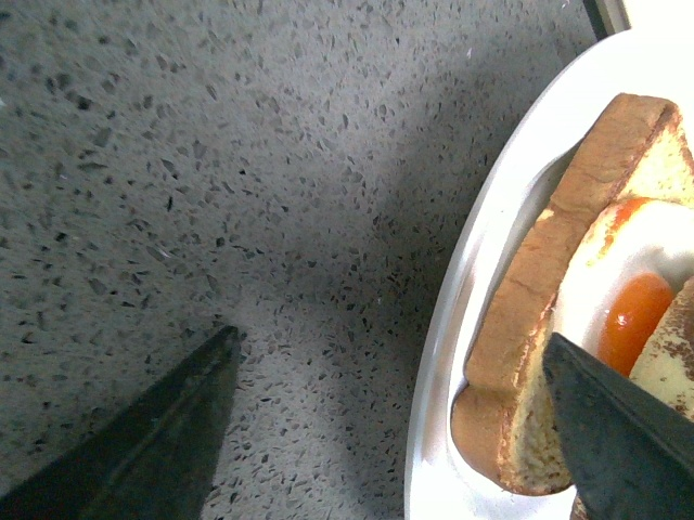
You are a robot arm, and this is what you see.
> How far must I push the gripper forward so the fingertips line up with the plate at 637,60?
About 6 centimeters, forward only.
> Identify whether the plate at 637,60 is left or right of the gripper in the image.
Easy: right.
